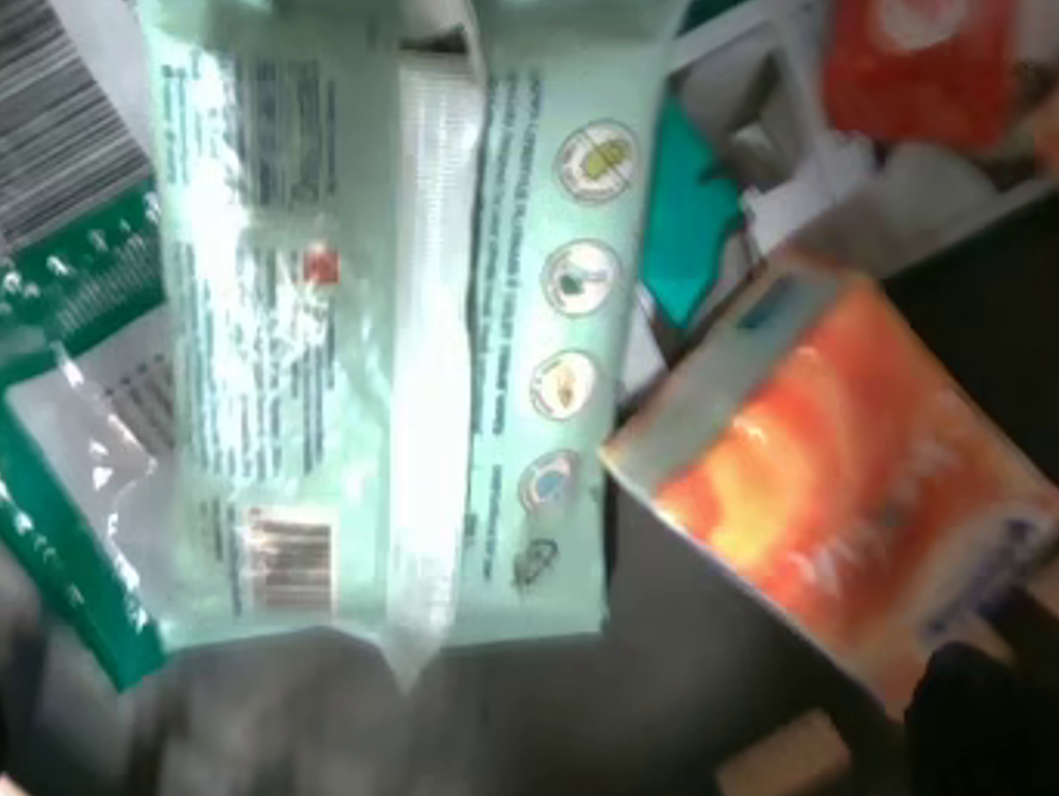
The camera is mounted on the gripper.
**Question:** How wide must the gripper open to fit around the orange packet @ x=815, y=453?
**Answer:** Roughly 48 mm.

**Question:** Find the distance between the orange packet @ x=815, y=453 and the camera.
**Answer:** Close to 165 mm.

